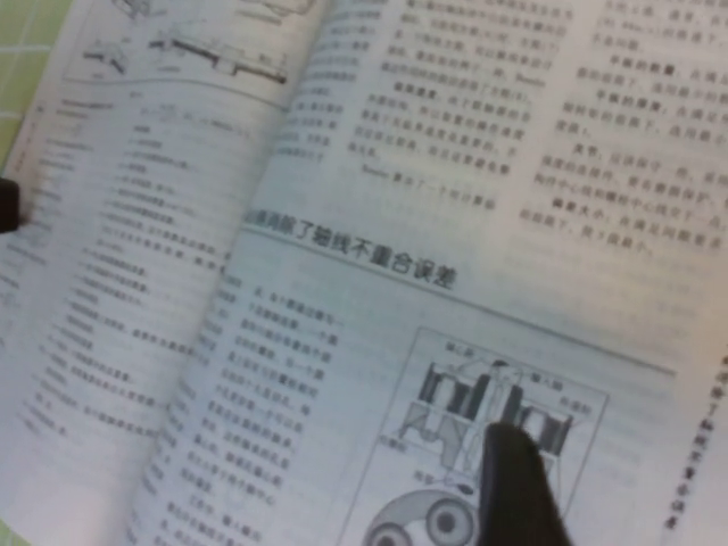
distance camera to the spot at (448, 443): 7.1 inches
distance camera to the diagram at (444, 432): 7.1 inches
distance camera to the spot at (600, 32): 7.5 inches
